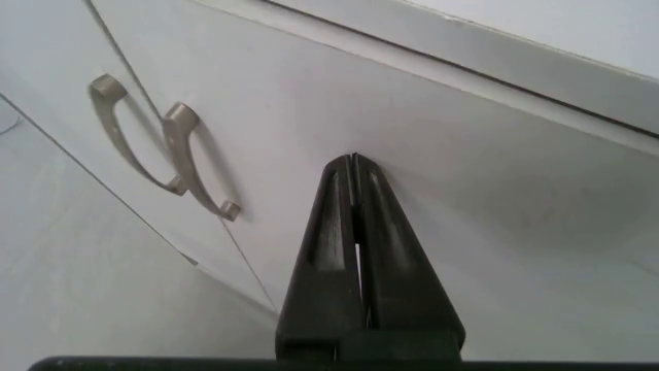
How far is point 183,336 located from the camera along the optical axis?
0.716 metres

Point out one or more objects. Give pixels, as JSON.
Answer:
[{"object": "handles", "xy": [181, 149]}]

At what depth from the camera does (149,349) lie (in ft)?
2.298

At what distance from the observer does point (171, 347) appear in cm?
70.5

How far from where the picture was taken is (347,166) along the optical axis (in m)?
0.151

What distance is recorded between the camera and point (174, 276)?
775mm

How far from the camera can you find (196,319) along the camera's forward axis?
73.7cm

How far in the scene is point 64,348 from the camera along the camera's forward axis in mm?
689
